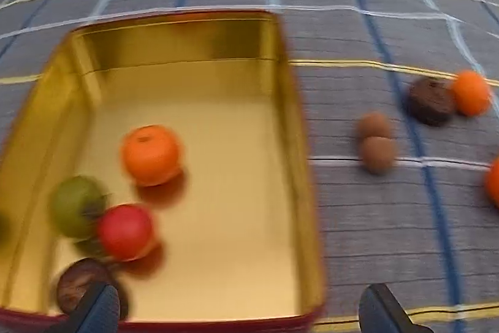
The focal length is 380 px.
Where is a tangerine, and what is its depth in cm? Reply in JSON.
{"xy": [149, 150], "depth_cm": 21.6}
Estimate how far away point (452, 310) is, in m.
0.178
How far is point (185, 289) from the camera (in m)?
0.196
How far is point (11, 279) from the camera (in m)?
0.191
